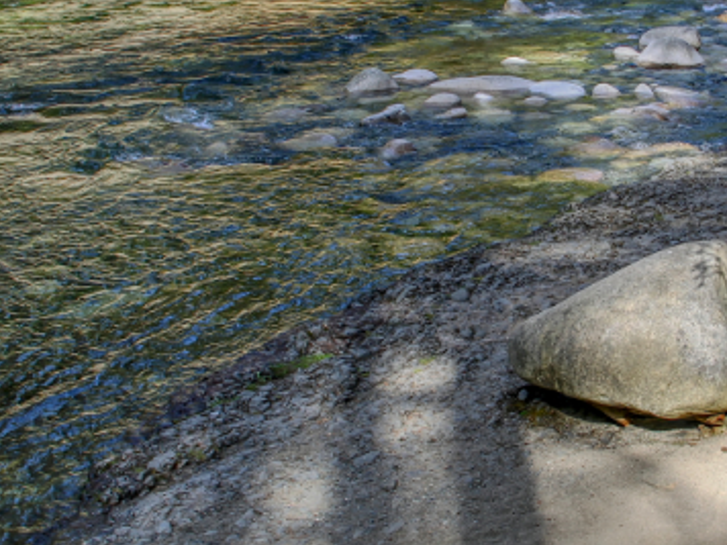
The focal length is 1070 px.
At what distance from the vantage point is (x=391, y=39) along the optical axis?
15101 mm

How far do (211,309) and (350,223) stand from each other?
5.52ft

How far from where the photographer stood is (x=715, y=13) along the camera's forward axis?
51.3 ft

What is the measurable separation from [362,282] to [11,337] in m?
2.26

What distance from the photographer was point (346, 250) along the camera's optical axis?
321 inches

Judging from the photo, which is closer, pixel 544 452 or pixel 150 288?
pixel 544 452

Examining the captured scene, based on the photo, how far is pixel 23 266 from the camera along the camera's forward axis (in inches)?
328

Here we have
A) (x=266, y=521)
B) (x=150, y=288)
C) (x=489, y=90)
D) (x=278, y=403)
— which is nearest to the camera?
(x=266, y=521)

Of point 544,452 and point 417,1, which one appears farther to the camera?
point 417,1

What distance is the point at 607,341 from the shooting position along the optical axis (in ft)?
17.2

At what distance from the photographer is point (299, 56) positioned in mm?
14404

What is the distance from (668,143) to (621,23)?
6.10m

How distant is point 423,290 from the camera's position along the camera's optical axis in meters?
7.30

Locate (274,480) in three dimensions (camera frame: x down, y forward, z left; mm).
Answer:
(1019, 5421, 412)

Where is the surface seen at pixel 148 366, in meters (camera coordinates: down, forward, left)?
(0.56, 6.73, 1.26)

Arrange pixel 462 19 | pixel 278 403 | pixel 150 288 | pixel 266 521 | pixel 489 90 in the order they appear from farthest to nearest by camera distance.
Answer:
pixel 462 19 → pixel 489 90 → pixel 150 288 → pixel 278 403 → pixel 266 521

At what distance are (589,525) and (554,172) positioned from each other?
5.29 metres

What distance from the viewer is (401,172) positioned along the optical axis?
9.80m

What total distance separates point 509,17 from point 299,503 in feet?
40.6

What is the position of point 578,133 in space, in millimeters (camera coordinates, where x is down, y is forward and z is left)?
(-1400, 10500, -2180)

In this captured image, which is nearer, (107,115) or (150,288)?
(150,288)

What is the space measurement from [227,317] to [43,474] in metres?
1.84

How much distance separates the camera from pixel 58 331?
724cm
